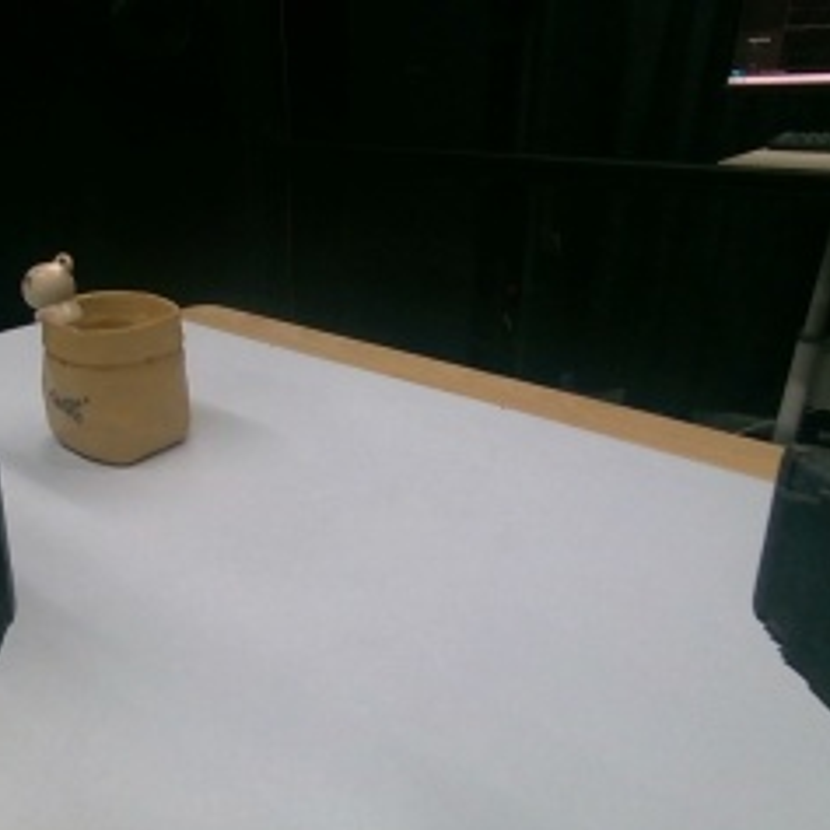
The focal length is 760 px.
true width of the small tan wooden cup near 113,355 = 0.07 m.
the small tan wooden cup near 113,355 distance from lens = 0.39 m.
